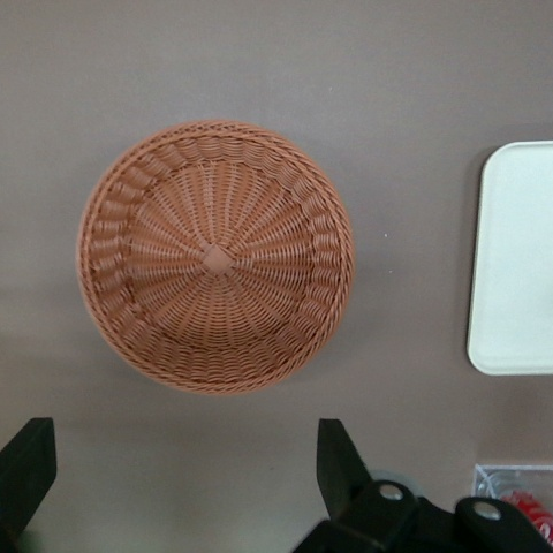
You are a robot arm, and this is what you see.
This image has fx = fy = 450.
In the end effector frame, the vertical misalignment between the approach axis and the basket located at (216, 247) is 3 centimeters up.
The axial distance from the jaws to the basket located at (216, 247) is 36 centimeters.
